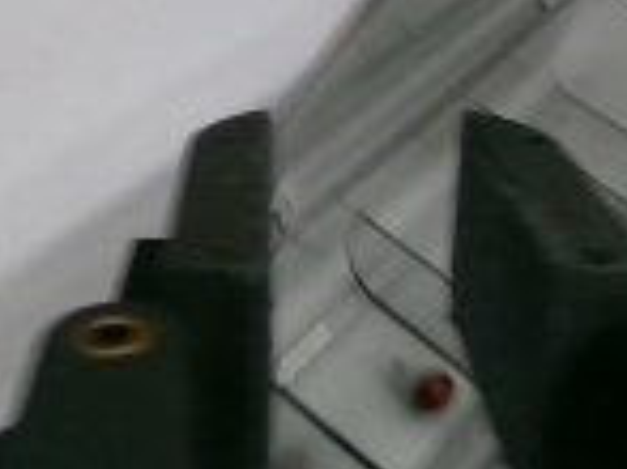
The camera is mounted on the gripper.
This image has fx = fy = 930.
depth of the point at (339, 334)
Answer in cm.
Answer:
24.1 centimeters.
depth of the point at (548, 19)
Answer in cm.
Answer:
30.2 centimeters.
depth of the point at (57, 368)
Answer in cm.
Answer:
6.7 centimeters.
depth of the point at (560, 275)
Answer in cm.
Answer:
7.8 centimeters.
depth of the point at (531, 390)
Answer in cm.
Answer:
8.4 centimeters.
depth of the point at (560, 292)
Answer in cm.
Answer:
7.8 centimeters.
